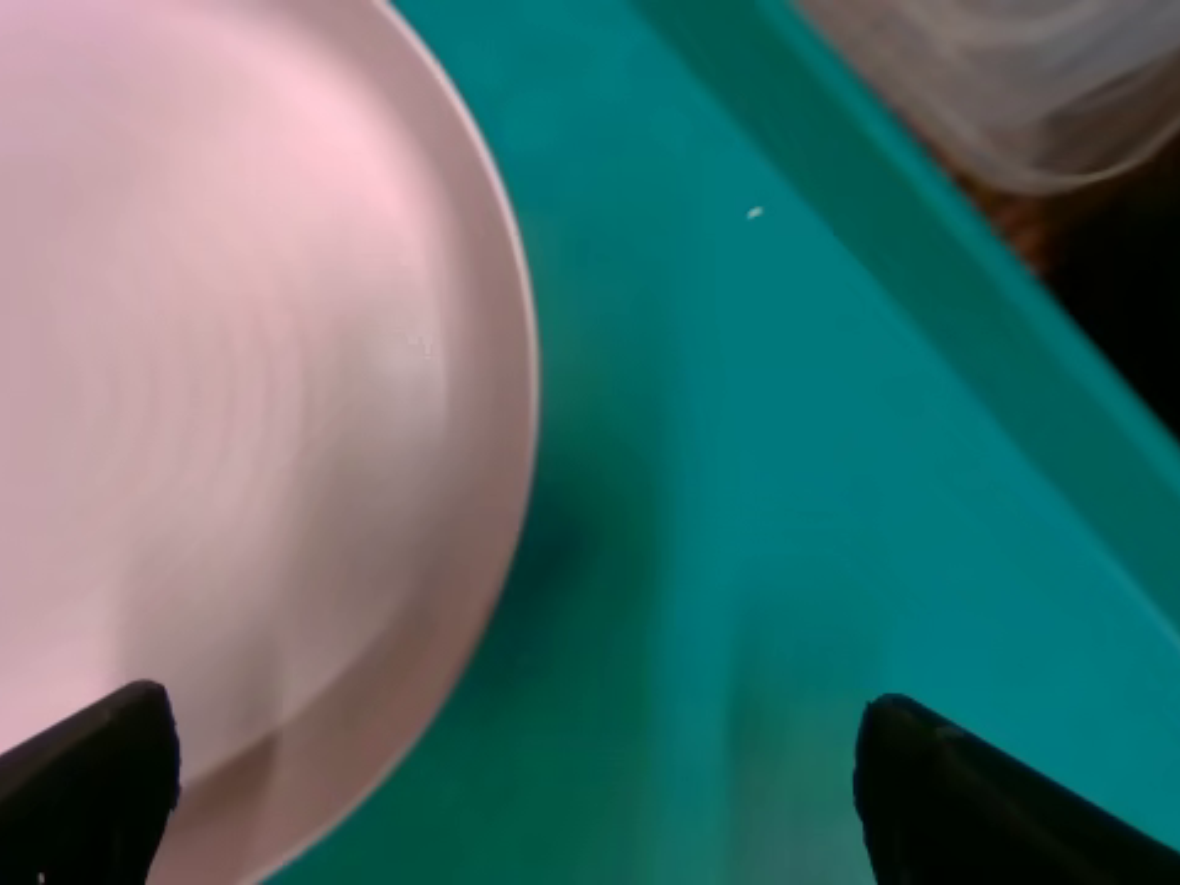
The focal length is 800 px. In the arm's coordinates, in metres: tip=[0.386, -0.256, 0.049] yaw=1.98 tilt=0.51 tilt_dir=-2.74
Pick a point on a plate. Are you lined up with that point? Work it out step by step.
Plate: pixel (77, 369)
Spot straight below the gripper: (514, 638)
Offset right in the picture ~ -0.083 m
Offset up in the picture ~ 0.050 m
Picture right, in the arm's axes = (cos(yaw), sin(yaw)) = (cos(1.98), sin(1.98)) = (-0.398, 0.917)
Picture up, in the arm's axes = (-sin(yaw), cos(yaw)) = (-0.917, -0.398)
Move = offset right * picture right + offset up * picture up = -0.083 * (-0.398, 0.917) + 0.050 * (-0.917, -0.398) = (-0.013, -0.096) m
New position = tip + move = (0.386, -0.256) + (-0.013, -0.096) = (0.373, -0.352) m
Length of the move = sqrt((-0.013)**2 + (-0.096)**2) = 0.097 m
Lined up (within 0.02 m)? 0.097 >= 0.02, so no
